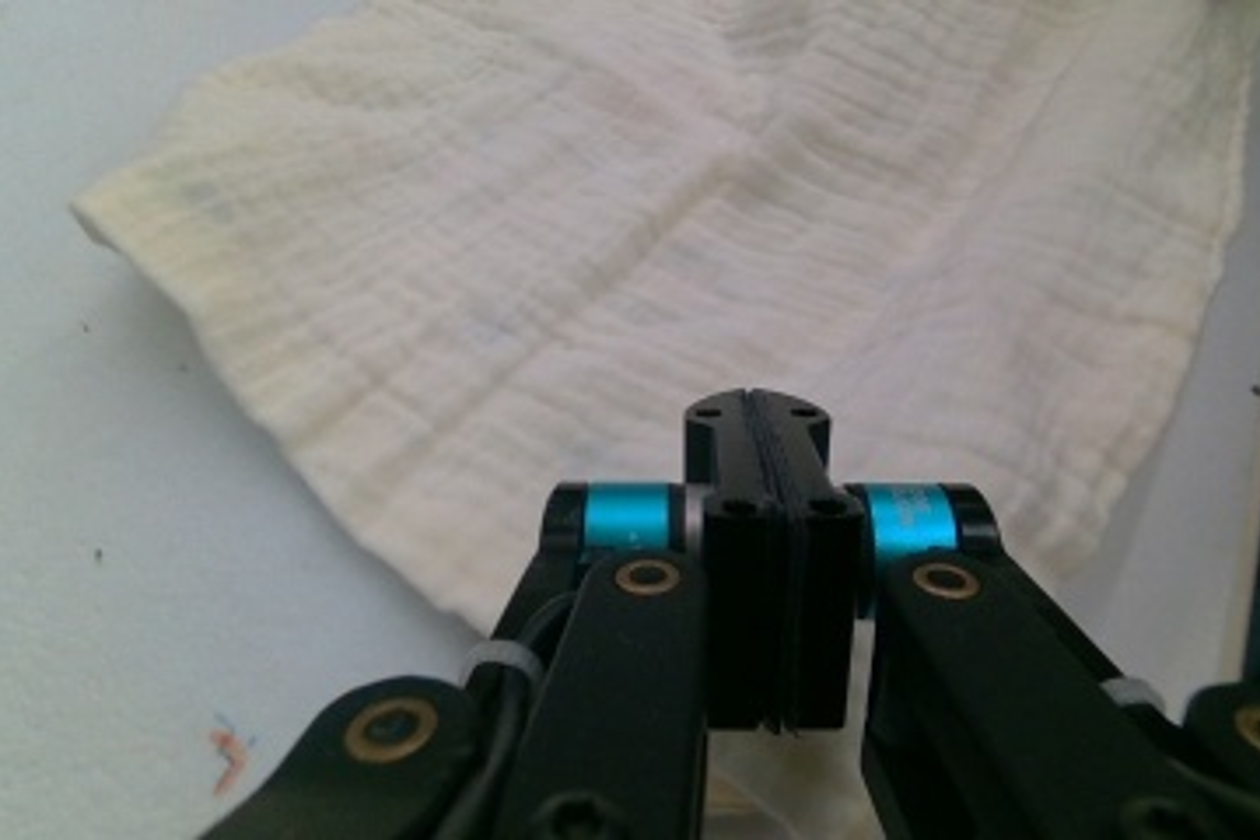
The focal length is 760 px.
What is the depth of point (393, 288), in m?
0.192
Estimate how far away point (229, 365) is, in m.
0.174
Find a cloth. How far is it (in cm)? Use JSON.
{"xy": [512, 218], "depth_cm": 20.6}
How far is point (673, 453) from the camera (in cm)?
16.4
